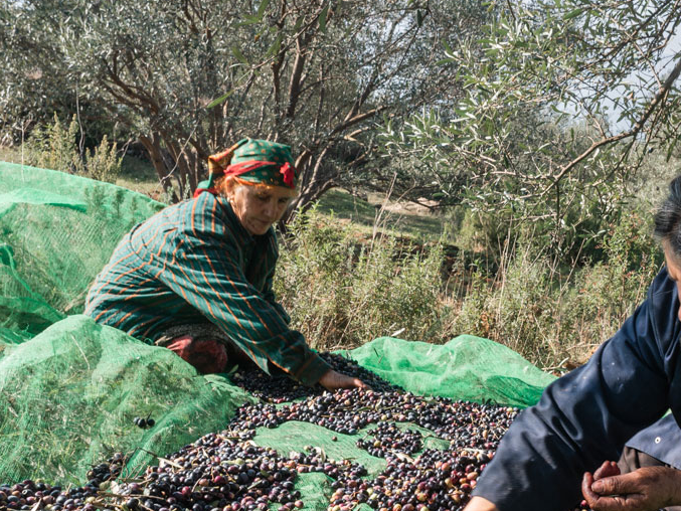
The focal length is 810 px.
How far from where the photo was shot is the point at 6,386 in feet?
9.52

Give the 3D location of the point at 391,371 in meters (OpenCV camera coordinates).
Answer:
(0.29, 0.64, 4.46)

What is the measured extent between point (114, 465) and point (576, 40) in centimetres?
310

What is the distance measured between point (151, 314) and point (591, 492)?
9.67ft

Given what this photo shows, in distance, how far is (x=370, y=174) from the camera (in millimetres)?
13743

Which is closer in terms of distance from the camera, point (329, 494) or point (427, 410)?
point (329, 494)

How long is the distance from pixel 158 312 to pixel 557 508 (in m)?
2.84

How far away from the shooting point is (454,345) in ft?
14.8

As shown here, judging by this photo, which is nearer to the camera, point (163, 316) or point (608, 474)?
point (608, 474)

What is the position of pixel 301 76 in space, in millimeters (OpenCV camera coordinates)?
(-425, -2142, 10130)

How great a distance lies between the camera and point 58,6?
11278 mm

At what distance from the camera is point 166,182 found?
11.3 m

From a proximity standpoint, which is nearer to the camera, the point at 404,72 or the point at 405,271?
the point at 405,271

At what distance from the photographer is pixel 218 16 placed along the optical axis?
10.0 m

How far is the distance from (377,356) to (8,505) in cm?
243

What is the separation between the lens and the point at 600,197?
4.32m

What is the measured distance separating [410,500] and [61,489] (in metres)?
1.09

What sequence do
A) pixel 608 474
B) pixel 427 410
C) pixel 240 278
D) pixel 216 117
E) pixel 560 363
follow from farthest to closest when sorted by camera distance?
1. pixel 216 117
2. pixel 560 363
3. pixel 240 278
4. pixel 427 410
5. pixel 608 474

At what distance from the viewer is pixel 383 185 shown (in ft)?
46.2

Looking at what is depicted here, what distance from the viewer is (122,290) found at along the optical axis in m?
4.57

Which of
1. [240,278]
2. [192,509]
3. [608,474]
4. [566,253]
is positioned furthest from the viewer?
[566,253]

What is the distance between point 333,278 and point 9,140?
737cm

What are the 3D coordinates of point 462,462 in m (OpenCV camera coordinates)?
(0.43, 0.74, 2.84)
